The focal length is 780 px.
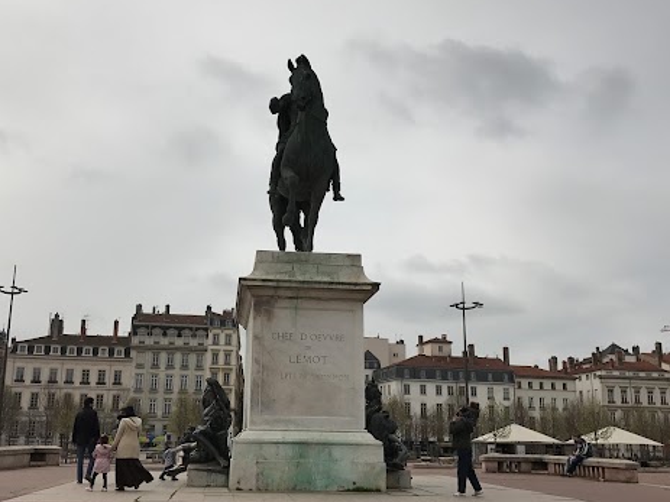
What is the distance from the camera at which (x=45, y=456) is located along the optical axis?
29.6 m

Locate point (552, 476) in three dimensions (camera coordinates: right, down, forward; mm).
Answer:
(8088, 8439, 29317)

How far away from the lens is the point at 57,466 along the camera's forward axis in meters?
29.8

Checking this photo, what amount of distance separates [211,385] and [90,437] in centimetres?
284

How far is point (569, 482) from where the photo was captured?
24395 mm

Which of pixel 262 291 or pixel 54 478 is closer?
pixel 262 291

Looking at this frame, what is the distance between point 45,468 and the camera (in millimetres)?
27760

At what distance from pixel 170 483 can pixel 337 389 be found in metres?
4.69

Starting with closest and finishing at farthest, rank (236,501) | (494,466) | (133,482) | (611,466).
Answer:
(236,501) < (133,482) < (611,466) < (494,466)

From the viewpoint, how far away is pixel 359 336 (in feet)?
46.9

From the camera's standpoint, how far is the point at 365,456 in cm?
1354

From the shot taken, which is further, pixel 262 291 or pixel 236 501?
pixel 262 291

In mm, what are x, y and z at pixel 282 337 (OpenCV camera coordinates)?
(-957, 1591, 14158)

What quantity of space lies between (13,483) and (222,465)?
209 inches

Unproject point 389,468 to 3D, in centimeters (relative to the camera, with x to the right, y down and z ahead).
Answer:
(105, 419, 1499)

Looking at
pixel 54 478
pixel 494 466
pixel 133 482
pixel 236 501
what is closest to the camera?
pixel 236 501

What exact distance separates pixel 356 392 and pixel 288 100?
245 inches

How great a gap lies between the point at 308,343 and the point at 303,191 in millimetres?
3375

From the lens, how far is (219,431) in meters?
14.6

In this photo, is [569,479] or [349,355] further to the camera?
[569,479]

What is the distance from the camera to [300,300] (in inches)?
566

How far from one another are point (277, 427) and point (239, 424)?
11.7 ft

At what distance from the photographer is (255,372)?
1386cm
